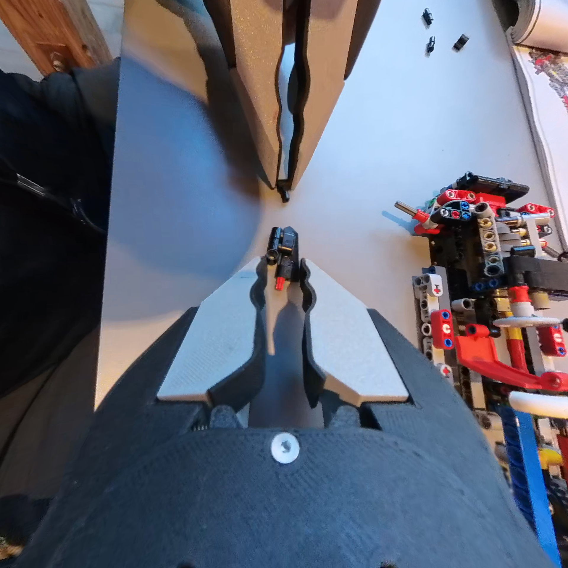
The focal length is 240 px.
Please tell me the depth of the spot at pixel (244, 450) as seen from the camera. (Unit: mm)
49 millimetres
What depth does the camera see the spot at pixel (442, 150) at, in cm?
20.5 centimetres
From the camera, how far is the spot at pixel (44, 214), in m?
0.165 metres
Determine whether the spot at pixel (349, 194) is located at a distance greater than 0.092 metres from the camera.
Yes
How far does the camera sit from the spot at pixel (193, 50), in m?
0.187 metres
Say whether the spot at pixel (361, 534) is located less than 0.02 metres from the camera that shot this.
No
